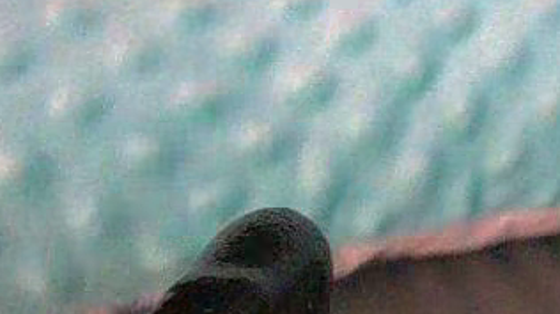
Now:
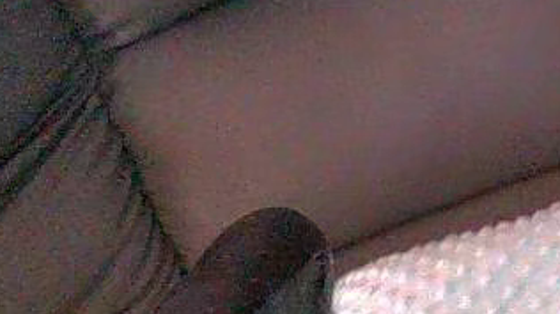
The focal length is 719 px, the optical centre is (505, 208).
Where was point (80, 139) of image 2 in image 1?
out of view
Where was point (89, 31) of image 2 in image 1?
out of view
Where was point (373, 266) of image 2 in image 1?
out of view
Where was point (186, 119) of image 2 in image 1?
out of view
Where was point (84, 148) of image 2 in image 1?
out of view
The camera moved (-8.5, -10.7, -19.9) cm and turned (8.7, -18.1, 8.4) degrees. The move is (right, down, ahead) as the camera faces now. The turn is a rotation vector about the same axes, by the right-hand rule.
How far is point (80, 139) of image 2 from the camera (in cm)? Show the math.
Match in image 1: out of view, so can't triangulate
Depth ≈ 65.2 cm
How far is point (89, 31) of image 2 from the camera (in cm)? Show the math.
Match in image 1: out of view, so can't triangulate
Depth ≈ 64.0 cm
